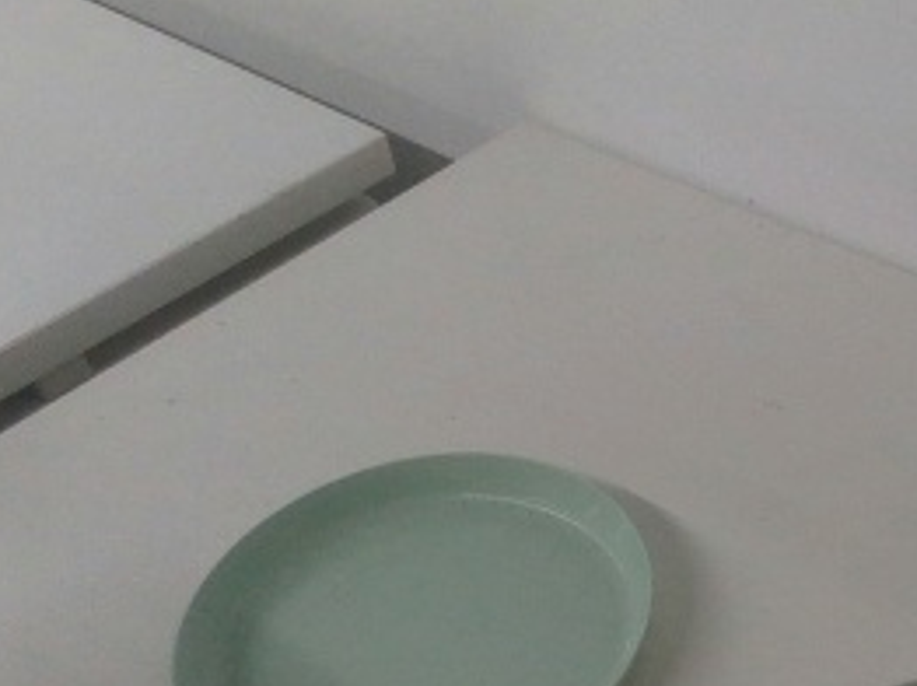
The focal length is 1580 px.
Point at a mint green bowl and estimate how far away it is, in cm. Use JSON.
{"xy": [418, 617], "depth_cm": 63.0}
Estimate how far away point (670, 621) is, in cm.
61.4
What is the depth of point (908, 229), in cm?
75.9
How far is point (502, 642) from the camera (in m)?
0.62
